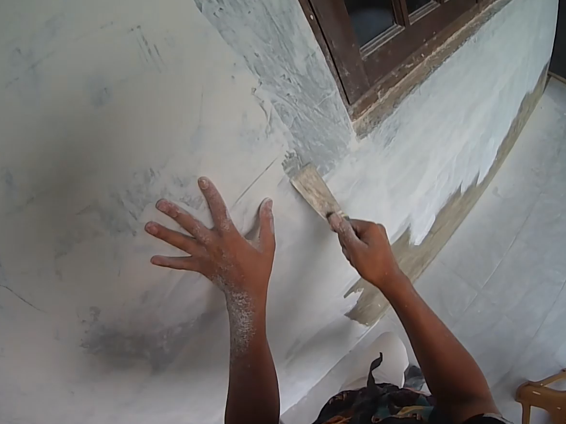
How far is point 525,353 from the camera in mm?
926

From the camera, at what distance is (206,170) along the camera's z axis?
0.309 meters

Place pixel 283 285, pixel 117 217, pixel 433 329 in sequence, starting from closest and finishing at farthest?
pixel 117 217 → pixel 433 329 → pixel 283 285

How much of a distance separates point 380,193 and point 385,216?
10.0 centimetres

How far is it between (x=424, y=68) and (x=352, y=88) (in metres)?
0.180

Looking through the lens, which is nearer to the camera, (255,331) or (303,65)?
(303,65)

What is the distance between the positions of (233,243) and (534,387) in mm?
1422

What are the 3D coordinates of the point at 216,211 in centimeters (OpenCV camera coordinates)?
(-7.5, -0.1, 32.6)

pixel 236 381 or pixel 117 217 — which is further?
pixel 236 381

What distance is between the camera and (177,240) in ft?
1.039

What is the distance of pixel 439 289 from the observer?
4.303 feet

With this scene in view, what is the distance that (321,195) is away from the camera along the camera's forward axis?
41.0cm

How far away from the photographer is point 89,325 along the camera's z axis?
0.992 feet

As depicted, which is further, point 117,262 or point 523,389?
point 523,389

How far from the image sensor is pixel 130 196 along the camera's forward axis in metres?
0.264

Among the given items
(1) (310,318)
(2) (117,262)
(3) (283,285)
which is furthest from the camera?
(1) (310,318)

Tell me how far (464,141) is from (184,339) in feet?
2.925

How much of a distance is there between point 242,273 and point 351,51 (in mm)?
338

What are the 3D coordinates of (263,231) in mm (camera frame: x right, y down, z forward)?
(-25, 25, 372)

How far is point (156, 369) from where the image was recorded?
0.437m

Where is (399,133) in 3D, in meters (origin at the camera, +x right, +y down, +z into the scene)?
(0.209, -0.146, 0.495)

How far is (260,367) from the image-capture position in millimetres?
356

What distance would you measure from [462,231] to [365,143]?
4.173ft
